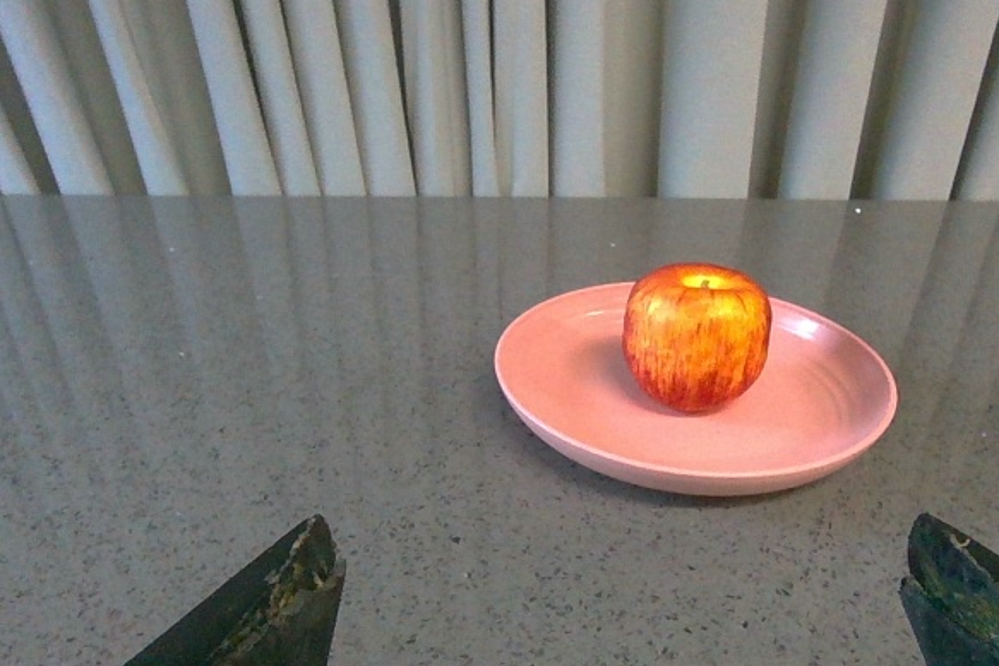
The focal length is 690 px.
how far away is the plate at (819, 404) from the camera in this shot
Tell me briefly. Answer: It's roughly 33.2 cm from the lens.
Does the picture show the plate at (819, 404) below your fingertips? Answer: No.
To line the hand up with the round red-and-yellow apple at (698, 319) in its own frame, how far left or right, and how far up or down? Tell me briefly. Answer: Shift 5.6 cm right and 5.4 cm down.
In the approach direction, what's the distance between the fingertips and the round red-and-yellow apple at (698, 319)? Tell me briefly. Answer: Roughly 18.9 cm.
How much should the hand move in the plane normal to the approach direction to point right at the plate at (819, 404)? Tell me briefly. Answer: Shift 12.4 cm right and 10.7 cm down.
